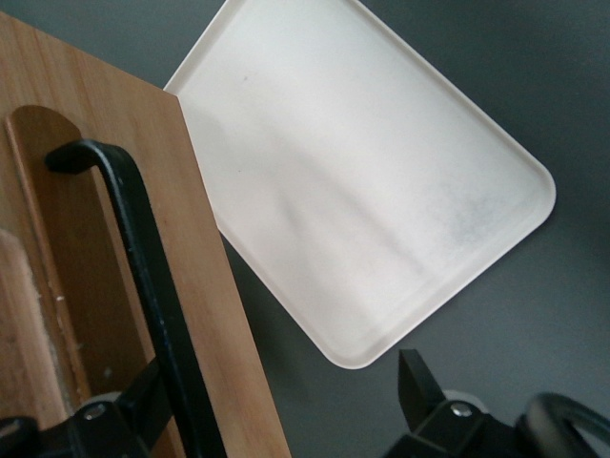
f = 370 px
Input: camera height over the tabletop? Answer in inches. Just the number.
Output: 14.4
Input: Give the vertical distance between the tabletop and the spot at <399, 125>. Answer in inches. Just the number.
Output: 0.0
